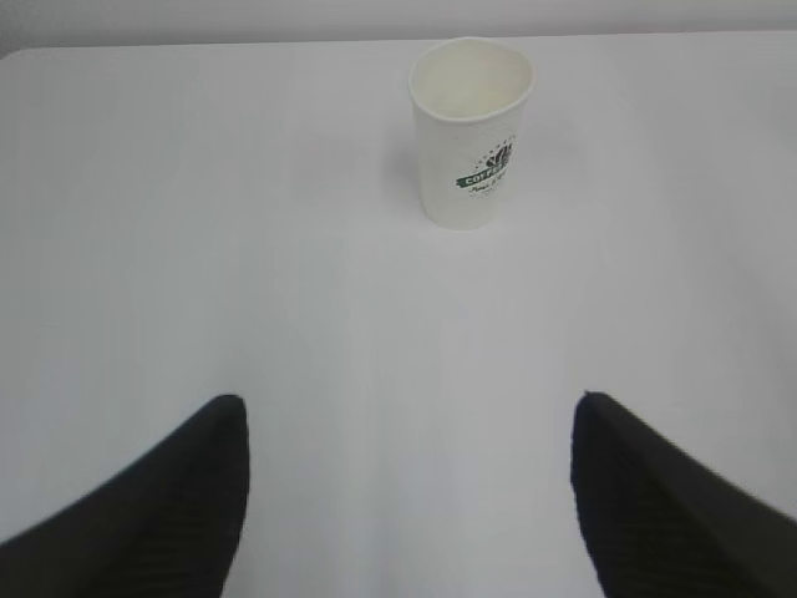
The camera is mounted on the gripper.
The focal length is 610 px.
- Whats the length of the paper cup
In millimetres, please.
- Approx. 131 mm.
